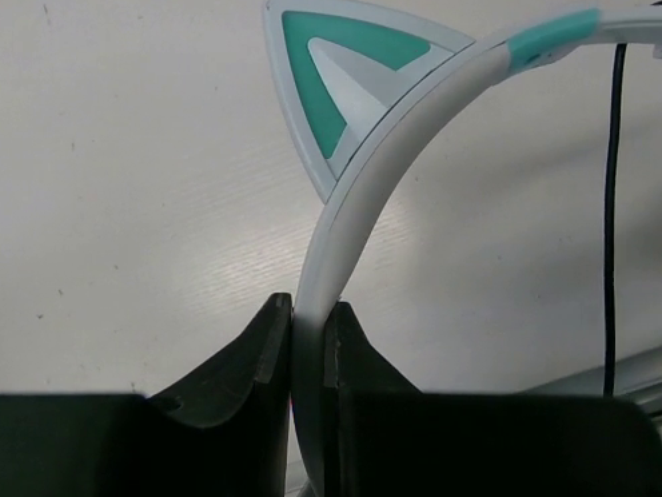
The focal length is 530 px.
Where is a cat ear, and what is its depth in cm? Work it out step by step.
Location: (346, 58)
Opposite edges: (268, 0), (387, 110)
Size in the image = √((387 − 268)² + (110 − 0)²) = 162 px
Physical size ≈ 4.1 cm
Distance from the camera = focal length × physical size / size in the image = 530 × 4.1 / 162 = 13.4 cm
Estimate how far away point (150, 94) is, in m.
0.374
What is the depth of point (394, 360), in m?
0.342
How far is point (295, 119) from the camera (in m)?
0.128
